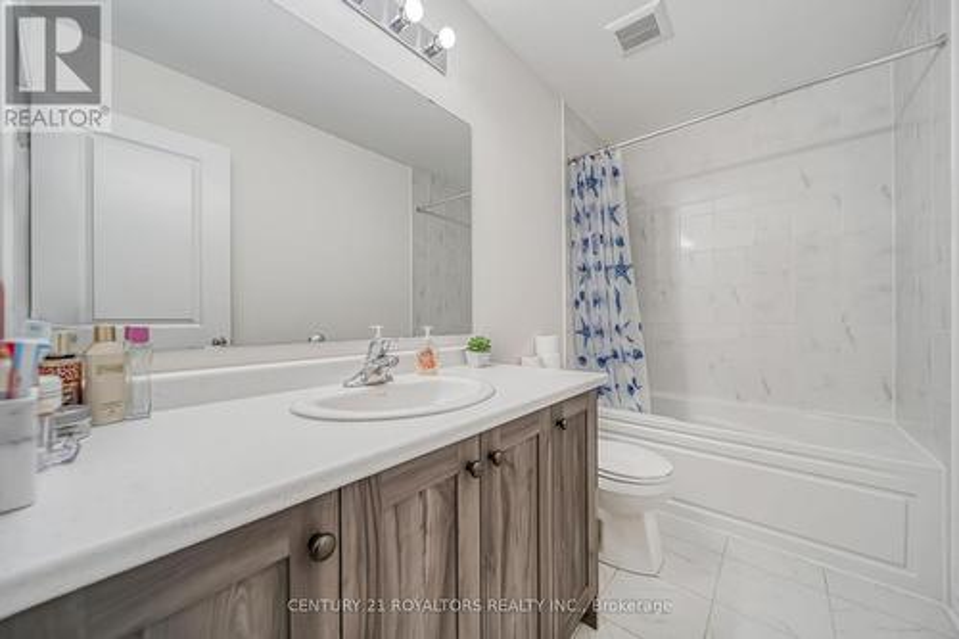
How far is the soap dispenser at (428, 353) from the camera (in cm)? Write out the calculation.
Edges: (425, 325), (428, 374)
Actual size ≈ 16.4 cm
Size in pixels = √((428 - 425)² + (374 - 325)²) = 49 px
Focal length ≈ 370 px
Distance from the camera = focal length · actual size / size in pixels = 370 · 16.4 / 49 = 123.8 cm
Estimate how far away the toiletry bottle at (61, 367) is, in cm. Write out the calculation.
Edges: (63, 328), (63, 404)
Actual size ≈ 12.8 cm
Size in pixels = 404 - 328 = 76 px
Distance from the camera = focal length · actual size / size in pixels = 370 · 12.8 / 76 = 62.3 cm
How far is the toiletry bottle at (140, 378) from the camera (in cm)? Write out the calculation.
Edges: (137, 324), (139, 418)
Actual size ≈ 18.0 cm
Size in pixels = √((139 - 137)² + (418 - 324)²) = 94 px
Distance from the camera = focal length · actual size / size in pixels = 370 · 18.0 / 94 = 70.9 cm
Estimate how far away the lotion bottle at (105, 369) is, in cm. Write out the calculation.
Edges: (104, 324), (104, 425)
Actual size ≈ 17.7 cm
Size in pixels = 425 - 324 = 101 px
Distance from the camera = focal length · actual size / size in pixels = 370 · 17.7 / 101 = 64.8 cm
